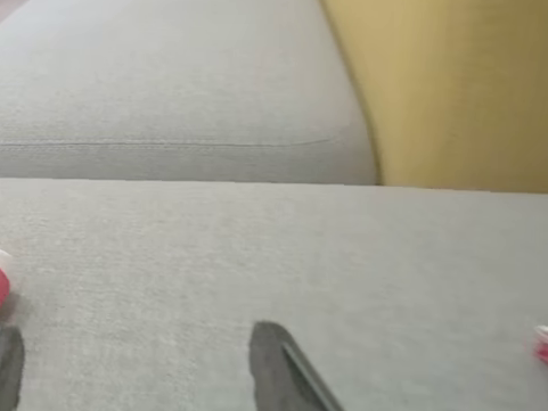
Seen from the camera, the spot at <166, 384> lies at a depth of 9.2 inches.
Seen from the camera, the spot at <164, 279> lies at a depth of 11.7 inches.
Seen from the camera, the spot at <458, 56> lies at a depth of 20.4 inches.
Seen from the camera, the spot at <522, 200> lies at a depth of 17.2 inches.
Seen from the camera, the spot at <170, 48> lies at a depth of 27.9 inches.
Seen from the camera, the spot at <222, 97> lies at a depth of 24.2 inches.
